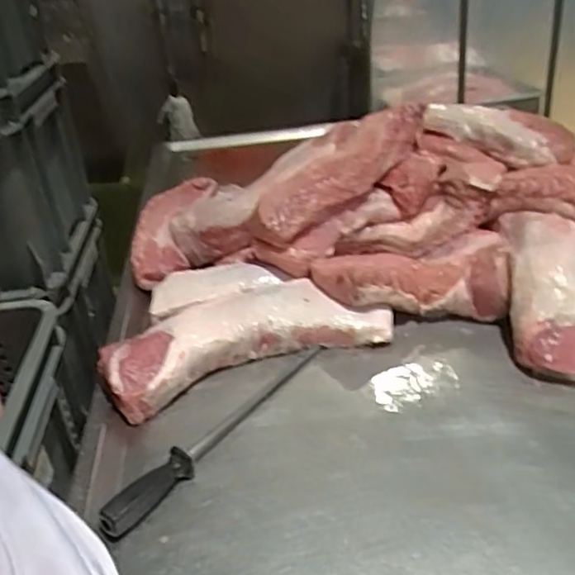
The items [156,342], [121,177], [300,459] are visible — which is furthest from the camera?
[121,177]

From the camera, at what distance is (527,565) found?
61.0 centimetres

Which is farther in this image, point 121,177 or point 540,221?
point 121,177

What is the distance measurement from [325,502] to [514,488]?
0.702ft

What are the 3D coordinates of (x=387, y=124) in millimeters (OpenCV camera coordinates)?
(177, -290, 1088)

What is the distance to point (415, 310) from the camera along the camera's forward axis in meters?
0.98

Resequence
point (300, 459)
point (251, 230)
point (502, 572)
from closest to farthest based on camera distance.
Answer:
point (502, 572)
point (300, 459)
point (251, 230)

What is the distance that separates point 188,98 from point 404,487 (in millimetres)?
1796

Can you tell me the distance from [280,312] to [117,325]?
35.5cm

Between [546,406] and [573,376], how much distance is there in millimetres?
64

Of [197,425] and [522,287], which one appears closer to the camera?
[197,425]

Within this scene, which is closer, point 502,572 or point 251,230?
point 502,572

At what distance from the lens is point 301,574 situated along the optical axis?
617 millimetres

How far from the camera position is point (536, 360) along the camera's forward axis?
33.89 inches

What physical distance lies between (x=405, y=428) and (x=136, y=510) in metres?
0.34

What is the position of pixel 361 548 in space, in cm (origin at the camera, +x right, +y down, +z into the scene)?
(7.8, 27.3, 64.2)

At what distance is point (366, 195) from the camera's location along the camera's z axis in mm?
1028

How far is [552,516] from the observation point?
2.152 ft

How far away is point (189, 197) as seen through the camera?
1.26 meters

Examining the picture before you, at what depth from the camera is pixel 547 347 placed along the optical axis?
2.787 ft

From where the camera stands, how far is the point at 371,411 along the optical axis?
0.82 metres

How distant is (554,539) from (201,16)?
1.86 meters

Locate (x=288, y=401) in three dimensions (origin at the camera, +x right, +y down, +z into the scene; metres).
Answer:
(0.002, 0.157, 0.838)
